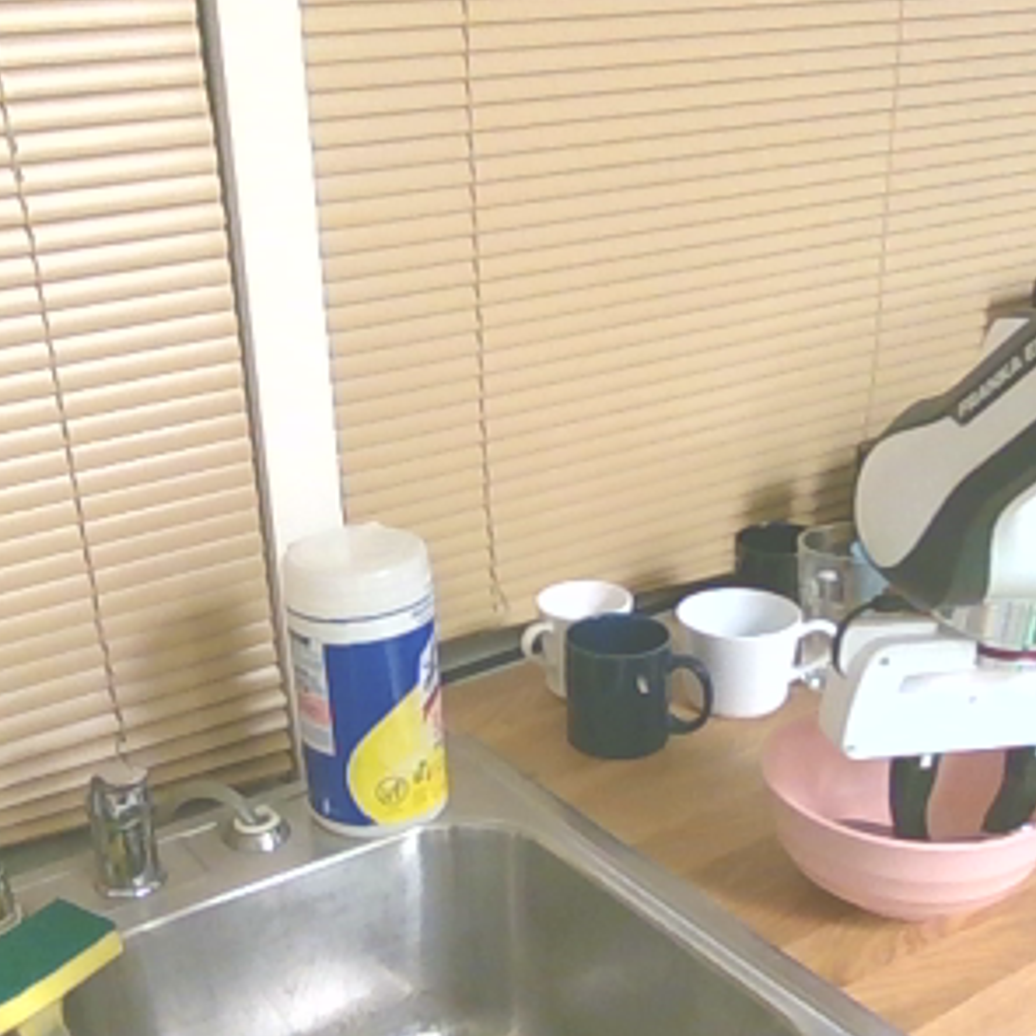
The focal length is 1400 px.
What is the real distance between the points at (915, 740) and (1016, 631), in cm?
8.6
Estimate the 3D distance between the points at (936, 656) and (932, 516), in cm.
17.4
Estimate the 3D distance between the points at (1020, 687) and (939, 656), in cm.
6.0
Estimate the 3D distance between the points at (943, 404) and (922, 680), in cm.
21.0
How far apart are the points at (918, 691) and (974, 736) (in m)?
0.05
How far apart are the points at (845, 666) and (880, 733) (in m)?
0.04
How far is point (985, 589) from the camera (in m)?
0.65
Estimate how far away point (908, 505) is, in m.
0.65
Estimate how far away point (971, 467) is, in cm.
61.1
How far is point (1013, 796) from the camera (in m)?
0.85
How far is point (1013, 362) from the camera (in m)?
0.58
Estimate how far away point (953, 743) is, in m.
0.81
